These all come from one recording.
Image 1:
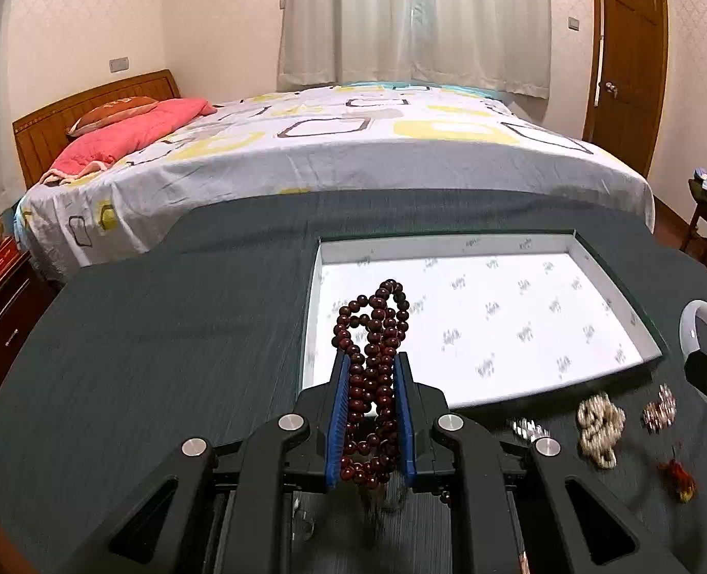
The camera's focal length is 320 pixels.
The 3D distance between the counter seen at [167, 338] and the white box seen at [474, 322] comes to 12.1 inches.
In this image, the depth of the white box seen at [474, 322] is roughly 10.9 inches.
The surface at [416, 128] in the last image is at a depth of 23.8 inches.
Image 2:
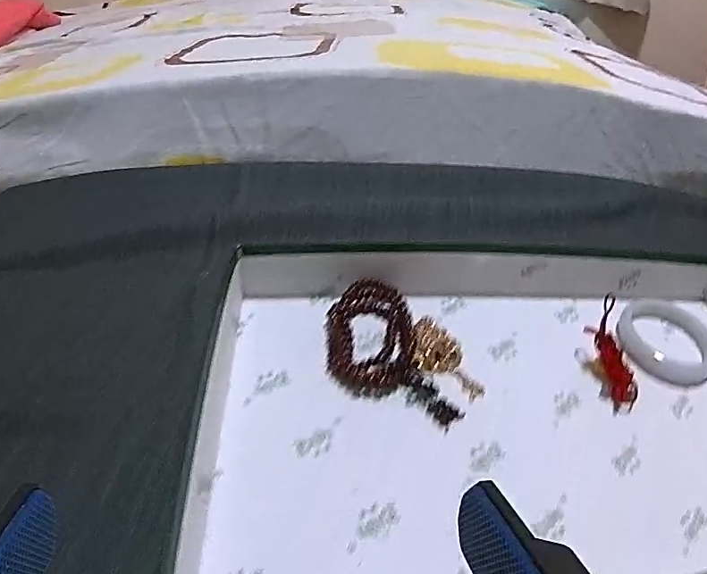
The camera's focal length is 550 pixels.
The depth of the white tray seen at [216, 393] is 9.4 inches.
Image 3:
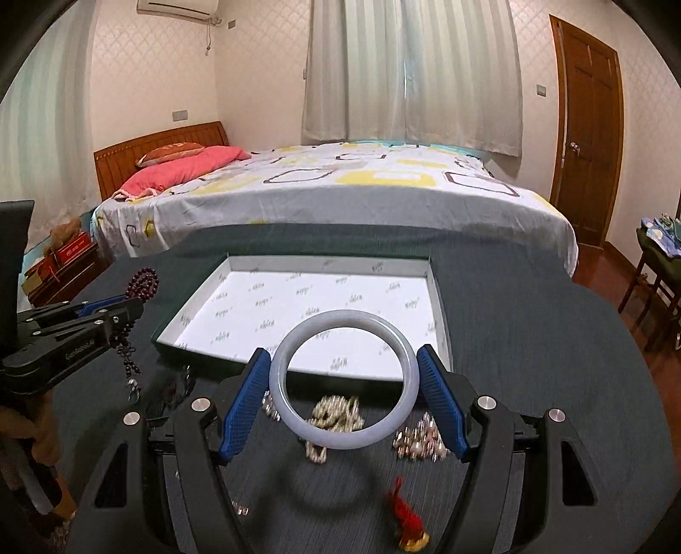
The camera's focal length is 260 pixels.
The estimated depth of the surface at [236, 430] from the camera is 2.7 inches.
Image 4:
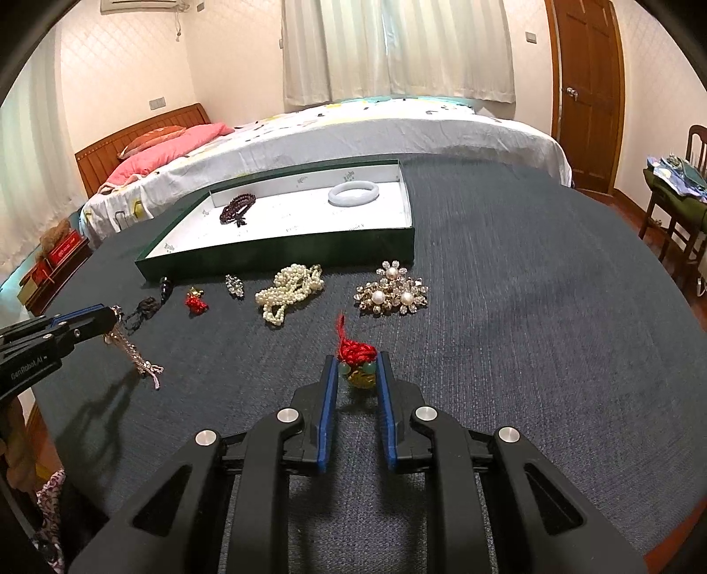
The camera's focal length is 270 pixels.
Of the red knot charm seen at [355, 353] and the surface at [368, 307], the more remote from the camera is the surface at [368, 307].
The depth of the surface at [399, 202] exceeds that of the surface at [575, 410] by 8.3 inches.
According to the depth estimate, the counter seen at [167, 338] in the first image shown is 11.3 inches from the camera.
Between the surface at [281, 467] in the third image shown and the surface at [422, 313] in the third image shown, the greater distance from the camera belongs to the surface at [422, 313] in the third image shown.
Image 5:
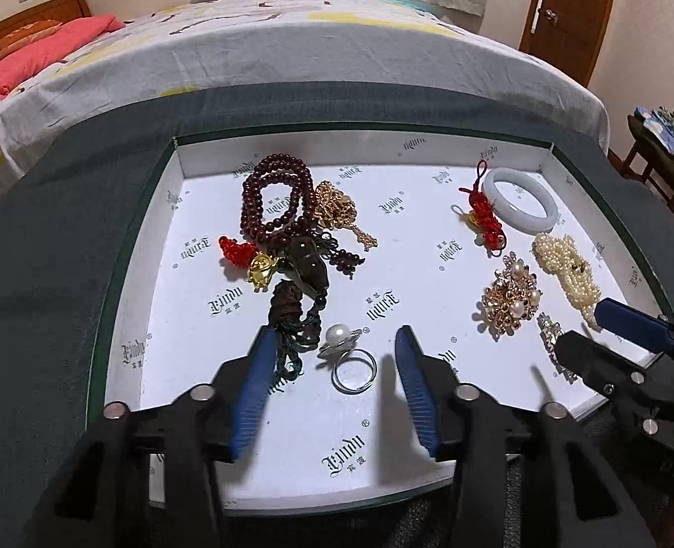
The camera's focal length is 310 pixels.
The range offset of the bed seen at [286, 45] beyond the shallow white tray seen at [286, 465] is 9.4 inches.
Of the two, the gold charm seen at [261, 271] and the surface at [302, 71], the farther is the surface at [302, 71].
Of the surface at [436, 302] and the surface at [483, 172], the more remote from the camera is the surface at [483, 172].
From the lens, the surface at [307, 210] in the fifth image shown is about 6.6 inches away.
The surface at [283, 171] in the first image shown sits 22.9 inches from the camera.
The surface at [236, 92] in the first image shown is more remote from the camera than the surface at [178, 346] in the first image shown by 56.3 inches.
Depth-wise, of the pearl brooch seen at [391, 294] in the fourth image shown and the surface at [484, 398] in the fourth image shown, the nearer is the surface at [484, 398] in the fourth image shown.
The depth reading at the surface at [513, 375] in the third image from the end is 8.7 inches.
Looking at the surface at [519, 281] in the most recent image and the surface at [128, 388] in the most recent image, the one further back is the surface at [519, 281] in the most recent image.
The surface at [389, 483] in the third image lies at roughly 6.1 inches from the camera.
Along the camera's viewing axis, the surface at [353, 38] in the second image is 28.0 inches out.
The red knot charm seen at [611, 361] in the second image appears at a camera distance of 10.6 inches.
